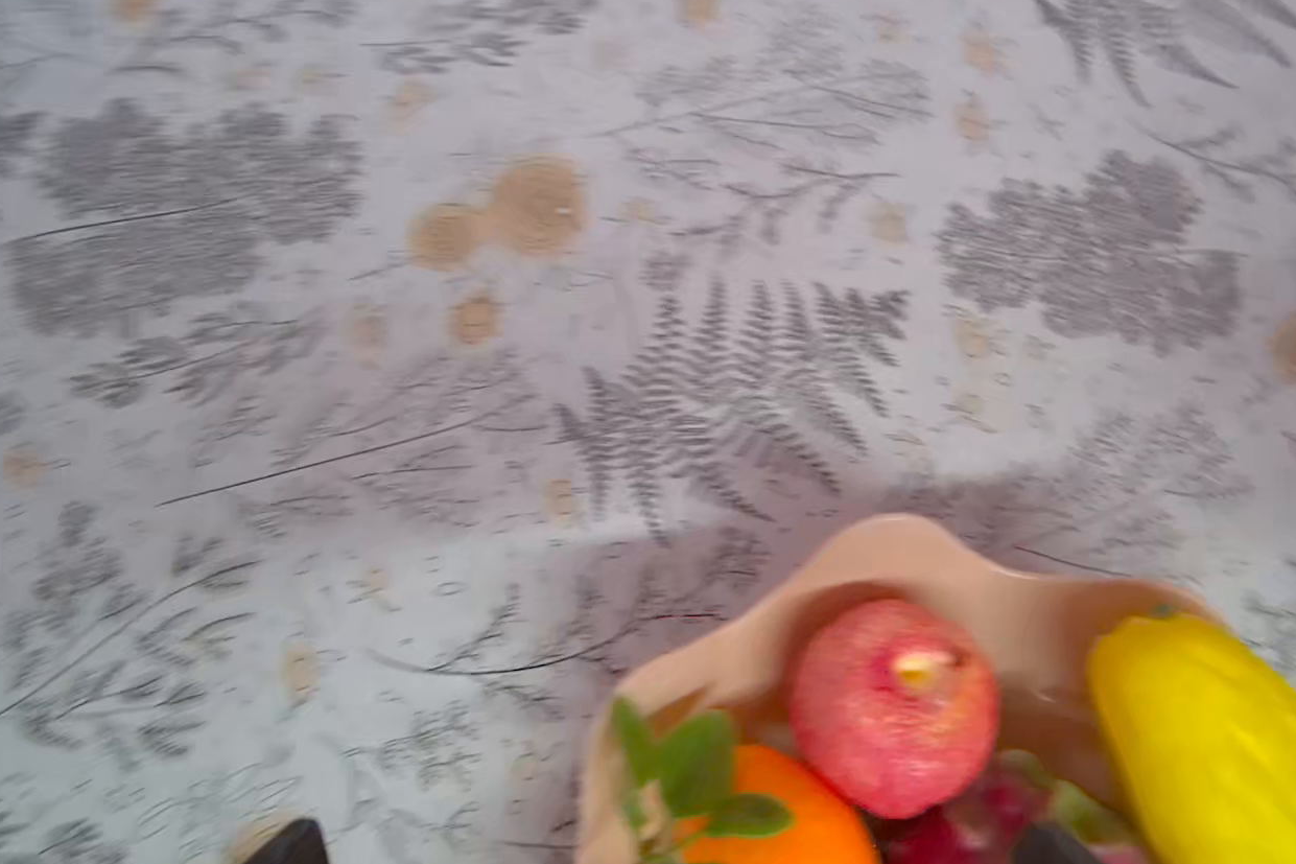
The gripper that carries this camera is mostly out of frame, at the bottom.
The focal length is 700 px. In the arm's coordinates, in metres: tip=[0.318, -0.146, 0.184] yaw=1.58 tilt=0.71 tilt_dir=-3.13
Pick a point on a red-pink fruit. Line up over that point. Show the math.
Red-pink fruit: at (896, 682)
Going straight down, the gripper lands at: (675, 739)
Gap right in the picture ≈ 0.062 m
Gap up in the picture ≈ 0.014 m
Picture right, in the arm's axes = (cos(yaw), sin(yaw)) = (cos(1.58), sin(1.58)) = (-0.009, 1.000)
Picture up, in the arm's axes = (-sin(yaw), cos(yaw)) = (-1.000, -0.009)
Move = gap right × picture right + gap up × picture up = 0.062 × (-0.009, 1.000) + 0.014 × (-1.000, -0.009) = (-0.015, 0.062) m
Goal = tip + move = (0.318, -0.146) + (-0.015, 0.062) = (0.303, -0.084) m
Distance to move = √((-0.015)² + 0.062²) = 0.064 m
Lined up before the move (within 0.02 m)? 0.064 ≥ 0.02, so no
